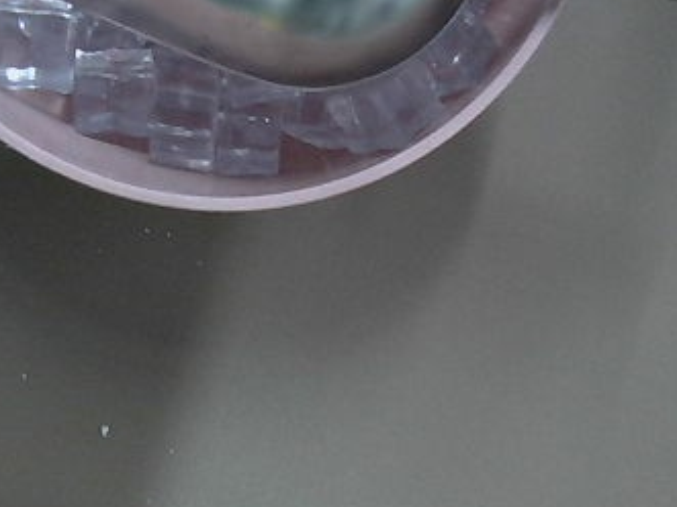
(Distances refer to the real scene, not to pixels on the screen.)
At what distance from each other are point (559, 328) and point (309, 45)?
148 mm

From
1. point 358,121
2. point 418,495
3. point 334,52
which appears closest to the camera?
point 334,52

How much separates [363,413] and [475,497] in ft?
0.168

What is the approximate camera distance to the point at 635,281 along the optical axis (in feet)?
1.119

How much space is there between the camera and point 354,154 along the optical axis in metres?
0.284

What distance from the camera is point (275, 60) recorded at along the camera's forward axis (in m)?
0.258

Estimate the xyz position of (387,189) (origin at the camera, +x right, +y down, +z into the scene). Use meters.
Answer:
(0.018, -0.023, 0.343)

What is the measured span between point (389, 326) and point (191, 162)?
9.4 cm

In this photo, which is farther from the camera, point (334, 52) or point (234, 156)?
point (234, 156)

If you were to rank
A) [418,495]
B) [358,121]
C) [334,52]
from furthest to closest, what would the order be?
[418,495] > [358,121] > [334,52]

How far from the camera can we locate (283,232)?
342mm

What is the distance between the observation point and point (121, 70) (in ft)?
0.952

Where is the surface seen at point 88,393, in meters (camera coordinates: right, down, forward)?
(-0.090, 0.050, 0.339)

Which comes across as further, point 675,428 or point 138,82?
point 675,428

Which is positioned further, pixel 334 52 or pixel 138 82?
pixel 138 82

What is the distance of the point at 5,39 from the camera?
11.01 inches

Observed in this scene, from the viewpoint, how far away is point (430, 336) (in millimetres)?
340

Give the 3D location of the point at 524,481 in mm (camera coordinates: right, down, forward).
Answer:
(68, 83, 338)

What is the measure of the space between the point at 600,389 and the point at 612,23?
13.2 centimetres

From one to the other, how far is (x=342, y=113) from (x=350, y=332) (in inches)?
3.64

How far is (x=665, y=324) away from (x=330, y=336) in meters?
0.122

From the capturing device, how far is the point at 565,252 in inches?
13.45

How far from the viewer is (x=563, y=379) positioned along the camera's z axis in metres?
0.340
